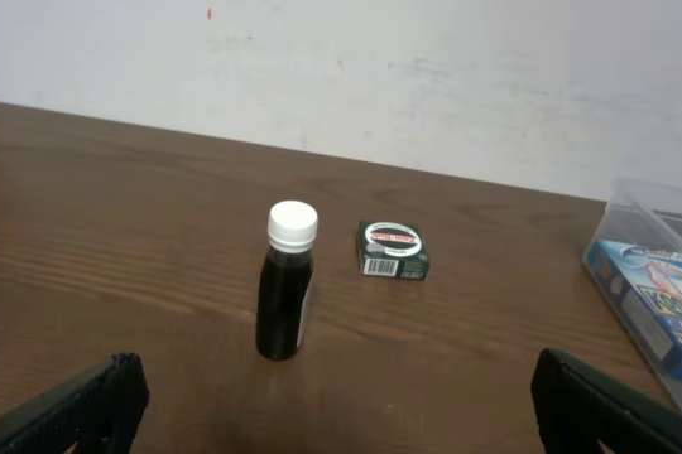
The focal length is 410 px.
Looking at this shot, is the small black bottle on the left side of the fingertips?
Yes
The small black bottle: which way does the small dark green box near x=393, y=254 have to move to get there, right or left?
Left
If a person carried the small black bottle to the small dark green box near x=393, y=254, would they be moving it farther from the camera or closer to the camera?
Farther
